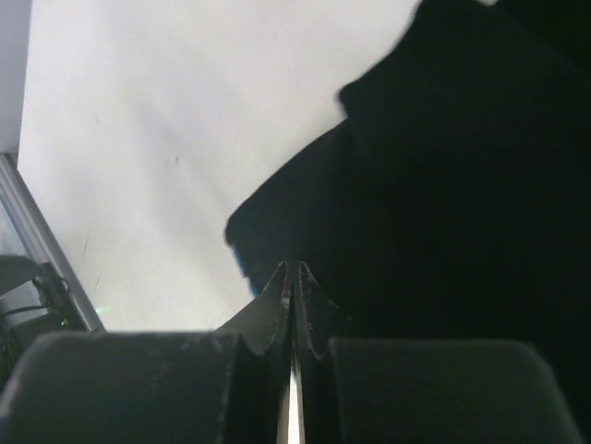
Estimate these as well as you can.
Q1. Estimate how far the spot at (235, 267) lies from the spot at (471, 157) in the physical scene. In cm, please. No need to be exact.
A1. 18 centimetres.

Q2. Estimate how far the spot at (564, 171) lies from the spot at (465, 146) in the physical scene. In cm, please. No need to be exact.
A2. 4 centimetres.

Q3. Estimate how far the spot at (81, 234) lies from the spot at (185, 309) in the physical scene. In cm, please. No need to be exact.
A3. 19 centimetres.

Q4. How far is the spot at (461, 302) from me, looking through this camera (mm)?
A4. 172 millimetres.

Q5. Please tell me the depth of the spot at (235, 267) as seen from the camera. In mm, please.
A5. 269 millimetres.

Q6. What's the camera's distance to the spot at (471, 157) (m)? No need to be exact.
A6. 0.16 metres.

